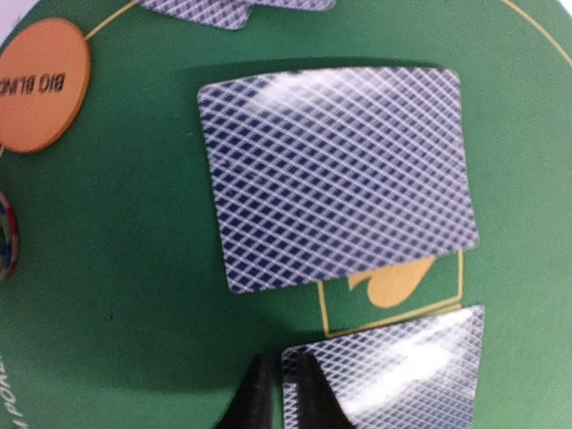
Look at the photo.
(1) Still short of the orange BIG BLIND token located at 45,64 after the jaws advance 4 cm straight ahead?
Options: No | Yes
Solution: No
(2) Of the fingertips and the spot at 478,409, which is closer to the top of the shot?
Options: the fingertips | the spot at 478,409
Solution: the fingertips
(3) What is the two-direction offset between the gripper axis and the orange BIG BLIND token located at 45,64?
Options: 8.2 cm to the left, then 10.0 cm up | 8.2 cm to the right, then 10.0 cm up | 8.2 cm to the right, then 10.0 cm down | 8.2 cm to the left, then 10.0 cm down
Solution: 8.2 cm to the left, then 10.0 cm up
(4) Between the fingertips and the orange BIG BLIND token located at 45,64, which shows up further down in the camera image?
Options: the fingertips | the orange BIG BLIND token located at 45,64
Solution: the fingertips
